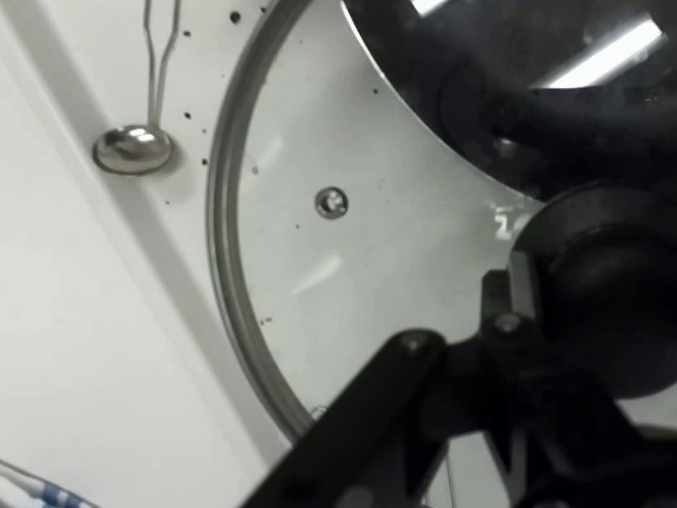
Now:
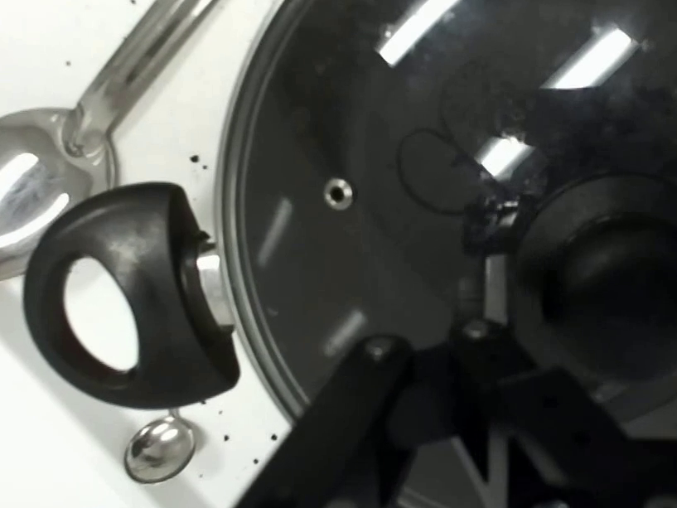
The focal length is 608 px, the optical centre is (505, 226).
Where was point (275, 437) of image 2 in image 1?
[259, 175]
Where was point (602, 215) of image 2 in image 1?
moved
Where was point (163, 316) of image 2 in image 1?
out of view
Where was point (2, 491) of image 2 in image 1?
out of view
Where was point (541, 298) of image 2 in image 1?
moved
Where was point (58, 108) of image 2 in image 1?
out of view
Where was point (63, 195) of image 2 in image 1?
out of view
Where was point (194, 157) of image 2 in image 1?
out of view
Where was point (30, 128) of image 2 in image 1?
out of view
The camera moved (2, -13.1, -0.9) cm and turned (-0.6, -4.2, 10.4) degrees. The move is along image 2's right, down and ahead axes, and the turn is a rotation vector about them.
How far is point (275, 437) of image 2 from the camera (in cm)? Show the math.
Match in image 1: (259, 175)
Lens distortion: small
Corrected for the turn = (259, 175) rotated by (0.6, 4.2, -10.4) degrees = (304, 210)
Parallax in y = 210 - 437 = -227 px
Pixels from centre = 210 - 226 = -16 px
Depth = (focal length · move down - pixels from centre · move ahead) / parallax = (608 · (-13.1) - (-16) · (-0.9)) / (-227) = (-7964.8 - 14.4) / (-227) = -7979.2 / (-227) = 35.2 cm
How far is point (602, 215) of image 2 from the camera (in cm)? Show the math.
Match in image 1: it moved, so can't triangulate
Estimated depth ≈ 15.4 cm
